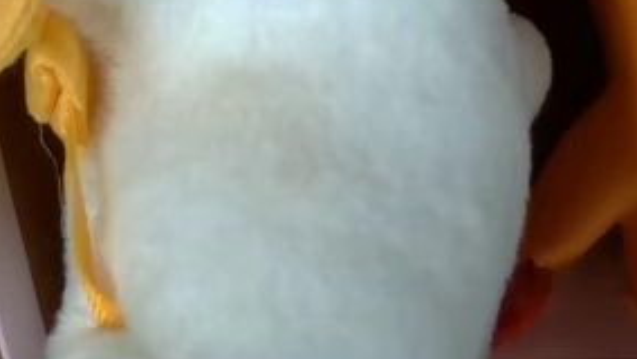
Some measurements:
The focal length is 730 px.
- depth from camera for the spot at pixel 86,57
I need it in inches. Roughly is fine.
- About 3 in.
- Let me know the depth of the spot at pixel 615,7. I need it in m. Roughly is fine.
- About 0.14 m.
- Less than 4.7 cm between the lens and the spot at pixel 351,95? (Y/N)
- N.
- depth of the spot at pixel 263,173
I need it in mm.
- About 62 mm.
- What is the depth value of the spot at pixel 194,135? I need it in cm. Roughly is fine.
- About 6 cm.
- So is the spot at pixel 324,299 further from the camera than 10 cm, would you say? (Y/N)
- N.
